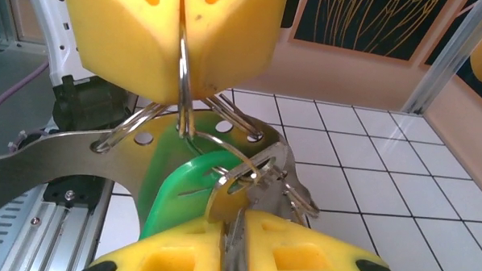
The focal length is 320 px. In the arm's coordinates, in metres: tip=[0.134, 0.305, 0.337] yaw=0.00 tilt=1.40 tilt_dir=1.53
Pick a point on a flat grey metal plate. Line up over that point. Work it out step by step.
Flat grey metal plate: pixel (59, 156)
Spot straight below the gripper: (234, 228)
Gap right in the image: about -0.058 m
Gap up in the image: about 0.019 m
Image right, in the arm's axes = (cos(yaw), sin(yaw)) = (cos(0.00), sin(0.00)) = (1.000, 0.000)
Image up, in the arm's axes = (-sin(yaw), cos(yaw)) = (0.000, 1.000)
Move = gap right * image right + gap up * image up = -0.058 * (1.000, 0.000) + 0.019 * (0.000, 1.000) = (-0.058, 0.019) m
New position = tip + move = (0.134, 0.305) + (-0.058, 0.019) = (0.076, 0.324) m
Length of the move = sqrt((-0.058)^2 + 0.019^2) = 0.061 m
Lined up to begin with (within 0.02 m)? 0.061 >= 0.02, so no
